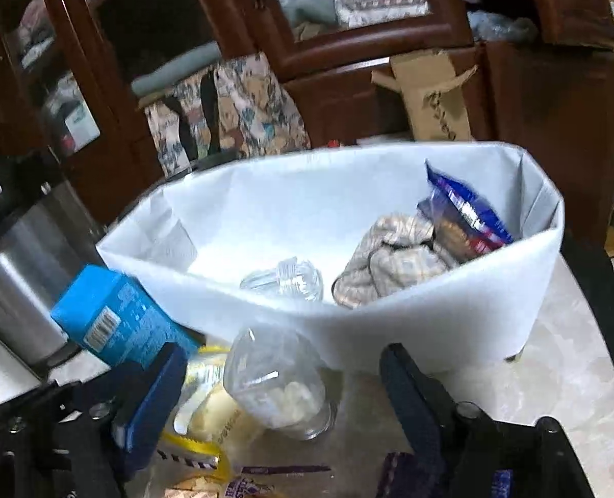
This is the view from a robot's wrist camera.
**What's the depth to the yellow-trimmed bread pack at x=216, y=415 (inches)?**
Roughly 5.9 in.

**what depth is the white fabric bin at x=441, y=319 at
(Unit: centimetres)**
Roughly 11.6 cm.

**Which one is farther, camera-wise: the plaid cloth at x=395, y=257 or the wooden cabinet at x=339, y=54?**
The wooden cabinet.

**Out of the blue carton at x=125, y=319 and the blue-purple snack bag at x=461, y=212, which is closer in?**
The blue-purple snack bag.

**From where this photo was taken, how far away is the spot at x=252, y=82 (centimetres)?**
Roughly 42.6 cm.

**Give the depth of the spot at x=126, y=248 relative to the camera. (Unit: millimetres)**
Roughly 263 mm.

